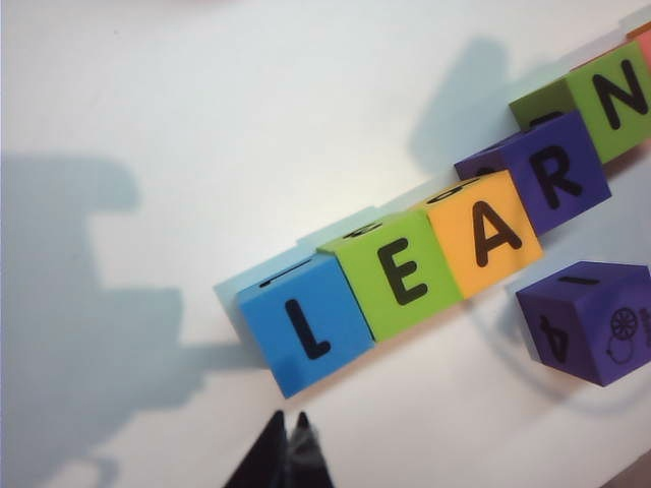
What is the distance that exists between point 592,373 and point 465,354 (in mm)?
68

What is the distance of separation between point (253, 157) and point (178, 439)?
158mm

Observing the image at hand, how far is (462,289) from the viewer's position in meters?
0.226

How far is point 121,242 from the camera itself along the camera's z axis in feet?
0.789

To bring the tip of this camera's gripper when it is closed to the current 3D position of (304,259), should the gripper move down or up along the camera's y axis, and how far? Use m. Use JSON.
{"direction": "up", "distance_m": 0.030}

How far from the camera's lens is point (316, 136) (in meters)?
0.260

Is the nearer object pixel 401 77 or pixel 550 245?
pixel 401 77

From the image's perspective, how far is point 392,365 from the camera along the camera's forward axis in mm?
275

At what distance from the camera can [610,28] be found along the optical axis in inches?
11.78

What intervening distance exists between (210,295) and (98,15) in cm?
15.4

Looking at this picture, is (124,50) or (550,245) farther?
(550,245)

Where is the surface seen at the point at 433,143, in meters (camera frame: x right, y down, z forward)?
(0.059, -0.061, 0.276)

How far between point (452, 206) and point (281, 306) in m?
0.094

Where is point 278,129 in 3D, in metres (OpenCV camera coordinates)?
(-0.031, -0.064, 0.255)

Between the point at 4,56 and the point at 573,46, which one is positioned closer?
the point at 4,56

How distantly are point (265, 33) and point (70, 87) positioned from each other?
0.104 meters

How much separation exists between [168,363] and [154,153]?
112 mm

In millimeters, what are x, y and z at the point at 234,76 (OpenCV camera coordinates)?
(-54, -91, 250)

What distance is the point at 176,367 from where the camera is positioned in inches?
9.78

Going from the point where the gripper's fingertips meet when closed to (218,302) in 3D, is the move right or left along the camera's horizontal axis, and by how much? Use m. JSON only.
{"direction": "left", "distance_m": 0.054}

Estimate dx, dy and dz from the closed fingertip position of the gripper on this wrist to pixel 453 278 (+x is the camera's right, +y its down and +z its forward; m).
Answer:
(0.067, -0.022, 0.129)

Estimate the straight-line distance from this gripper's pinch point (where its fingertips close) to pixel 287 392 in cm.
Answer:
12.0

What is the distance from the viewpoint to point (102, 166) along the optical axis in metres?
0.237

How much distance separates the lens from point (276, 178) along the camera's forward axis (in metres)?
0.256

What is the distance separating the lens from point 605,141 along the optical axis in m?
0.240
